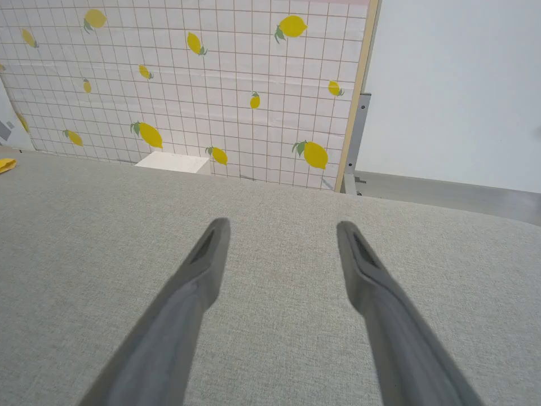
<question>Which of pixel (x=535, y=52) or pixel (x=119, y=172) is the shorter distance from the camera?</question>
<answer>pixel (x=119, y=172)</answer>
<question>From this vantage point, how far off is pixel (x=306, y=367)? In cm, please.</question>
<answer>20.7</answer>
<question>nearer the camera? the plain pale wall @ (x=492, y=96) or pixel (x=506, y=208)</question>
<answer>plain pale wall @ (x=492, y=96)</answer>
<question>Tell me the distance from the viewpoint to pixel (x=165, y=40). In cm, please.</question>
<answer>82.2</answer>
<question>Is the gap between the camera and pixel (x=329, y=61) smaller than 40 cm? (Y/N)</question>
<answer>N</answer>
<question>In the actual world, the plain pale wall @ (x=492, y=96) is how far from pixel (x=352, y=169)? In cm, please.</question>
<answer>50.9</answer>
